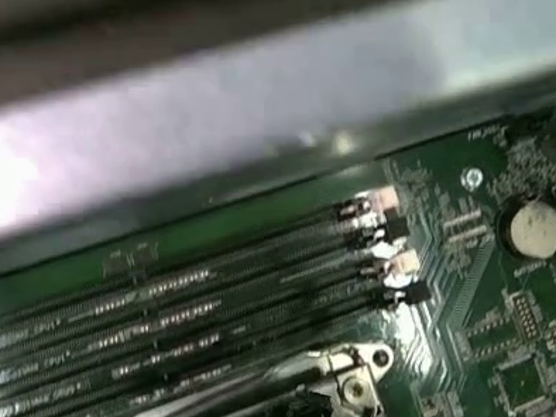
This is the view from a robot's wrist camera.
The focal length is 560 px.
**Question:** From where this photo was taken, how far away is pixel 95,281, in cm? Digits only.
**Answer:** 17.3

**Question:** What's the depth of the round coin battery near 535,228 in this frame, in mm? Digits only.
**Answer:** 195

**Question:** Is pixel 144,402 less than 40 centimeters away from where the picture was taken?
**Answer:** yes

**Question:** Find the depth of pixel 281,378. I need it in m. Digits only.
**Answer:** 0.177

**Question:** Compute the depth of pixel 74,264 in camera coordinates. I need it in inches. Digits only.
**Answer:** 6.8

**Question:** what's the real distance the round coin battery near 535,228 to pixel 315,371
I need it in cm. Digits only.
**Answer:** 9.1

